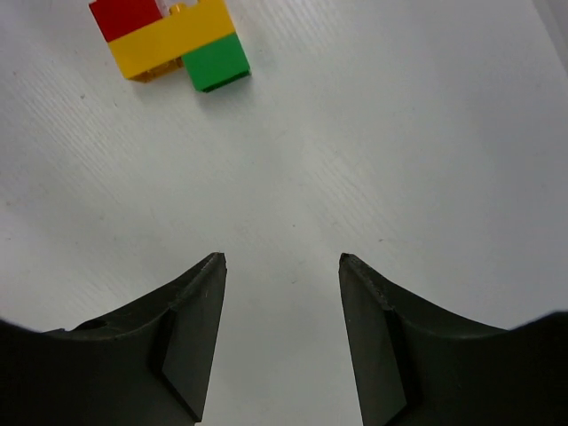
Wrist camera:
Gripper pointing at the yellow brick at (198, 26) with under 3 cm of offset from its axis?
no

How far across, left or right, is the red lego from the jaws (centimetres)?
left by 8.2

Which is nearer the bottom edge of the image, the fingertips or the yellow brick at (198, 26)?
the fingertips

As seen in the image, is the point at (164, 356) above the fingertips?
no

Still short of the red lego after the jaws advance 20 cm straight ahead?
no

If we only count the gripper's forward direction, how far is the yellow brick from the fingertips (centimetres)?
10.4

